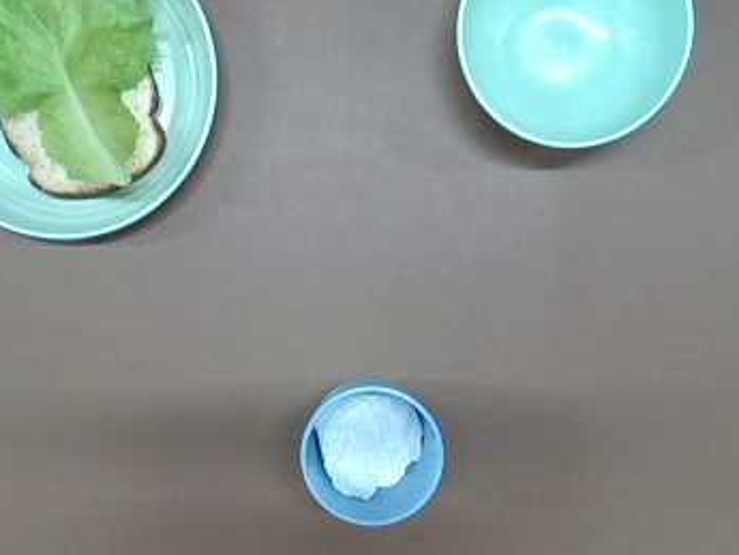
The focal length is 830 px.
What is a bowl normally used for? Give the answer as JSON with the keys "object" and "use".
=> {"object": "bowl", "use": "holding or serving food"}
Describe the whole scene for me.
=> Seen from above, a plain grey-brown surface holds a few pieces of tableware. A mint-green plate with lettuce on a slice of bread is at the top left, and an empty mint-green bowl is at the top right. Near the bottom is a blue cup with a crumpled whitish item inside.
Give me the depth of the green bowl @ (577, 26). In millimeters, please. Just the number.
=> 541
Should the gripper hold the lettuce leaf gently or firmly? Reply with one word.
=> Gently
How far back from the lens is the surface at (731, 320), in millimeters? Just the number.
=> 565
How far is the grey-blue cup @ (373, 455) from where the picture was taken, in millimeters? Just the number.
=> 503
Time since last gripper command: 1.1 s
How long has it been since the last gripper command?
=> It has been 1.1 s since the last gripper command.
